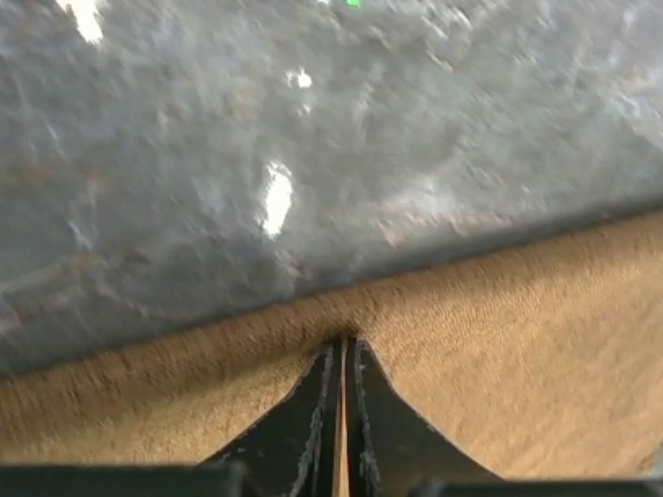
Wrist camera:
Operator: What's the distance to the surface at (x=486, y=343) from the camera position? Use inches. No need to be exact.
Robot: Approximately 8 in.
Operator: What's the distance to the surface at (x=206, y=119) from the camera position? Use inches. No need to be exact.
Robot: Approximately 4 in.
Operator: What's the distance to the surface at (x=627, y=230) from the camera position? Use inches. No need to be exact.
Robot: Approximately 8 in.
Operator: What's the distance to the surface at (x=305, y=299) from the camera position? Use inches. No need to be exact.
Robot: Approximately 6 in.
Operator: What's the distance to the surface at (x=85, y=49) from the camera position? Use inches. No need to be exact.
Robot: Approximately 3 in.
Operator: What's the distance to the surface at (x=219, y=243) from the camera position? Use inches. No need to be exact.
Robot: Approximately 5 in.
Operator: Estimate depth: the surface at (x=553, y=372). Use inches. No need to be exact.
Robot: Its depth is about 10 in.
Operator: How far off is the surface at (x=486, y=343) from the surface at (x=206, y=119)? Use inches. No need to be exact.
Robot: It's about 5 in.
